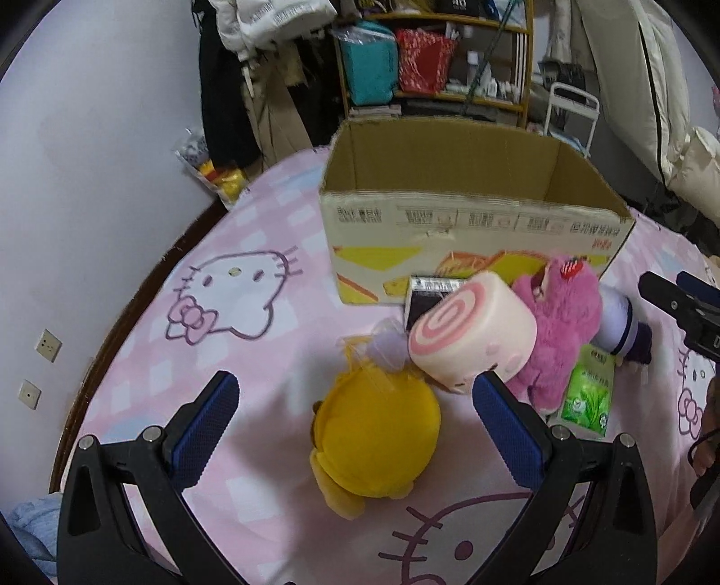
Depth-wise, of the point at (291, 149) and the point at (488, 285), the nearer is the point at (488, 285).
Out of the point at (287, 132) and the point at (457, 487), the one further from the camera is the point at (287, 132).
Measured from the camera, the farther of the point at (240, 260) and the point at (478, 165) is the point at (240, 260).
